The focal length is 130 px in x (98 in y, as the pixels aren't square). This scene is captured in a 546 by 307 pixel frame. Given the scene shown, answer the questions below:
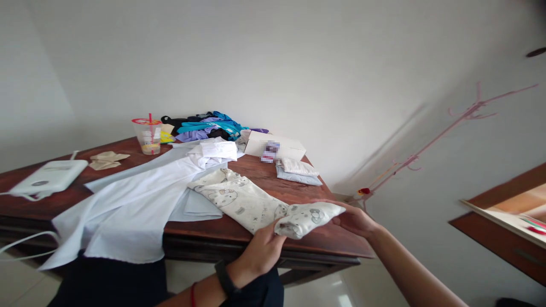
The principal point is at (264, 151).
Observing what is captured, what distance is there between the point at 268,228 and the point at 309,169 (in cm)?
41.2

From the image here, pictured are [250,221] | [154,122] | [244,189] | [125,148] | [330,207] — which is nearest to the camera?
[330,207]

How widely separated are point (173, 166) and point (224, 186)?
21.7 cm

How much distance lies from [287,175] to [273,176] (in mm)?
65

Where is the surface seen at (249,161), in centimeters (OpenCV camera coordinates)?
(-7.8, 6.9, 69.1)

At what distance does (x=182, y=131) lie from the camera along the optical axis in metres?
0.75

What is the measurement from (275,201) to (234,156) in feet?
1.16

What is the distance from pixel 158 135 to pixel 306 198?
2.222 feet

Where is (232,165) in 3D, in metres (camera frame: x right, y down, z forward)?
(-0.151, 0.086, 0.615)

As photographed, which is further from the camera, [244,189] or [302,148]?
[302,148]

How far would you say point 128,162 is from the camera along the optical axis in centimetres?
47.8

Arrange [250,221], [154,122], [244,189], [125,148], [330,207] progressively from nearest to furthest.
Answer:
1. [330,207]
2. [250,221]
3. [244,189]
4. [154,122]
5. [125,148]

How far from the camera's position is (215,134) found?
0.78 m

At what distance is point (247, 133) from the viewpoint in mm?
844

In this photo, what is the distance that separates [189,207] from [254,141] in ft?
1.53

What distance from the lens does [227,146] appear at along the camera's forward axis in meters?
0.67

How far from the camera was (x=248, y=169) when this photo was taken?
0.62 m

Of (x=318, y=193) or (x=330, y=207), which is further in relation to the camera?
(x=318, y=193)

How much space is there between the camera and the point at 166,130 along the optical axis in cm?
69.0

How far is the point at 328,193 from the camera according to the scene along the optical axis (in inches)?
23.39

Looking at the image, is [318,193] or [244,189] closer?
[244,189]

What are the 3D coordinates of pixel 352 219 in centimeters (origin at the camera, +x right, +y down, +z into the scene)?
(21.4, 21.6, 31.8)

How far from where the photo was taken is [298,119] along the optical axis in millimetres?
1146
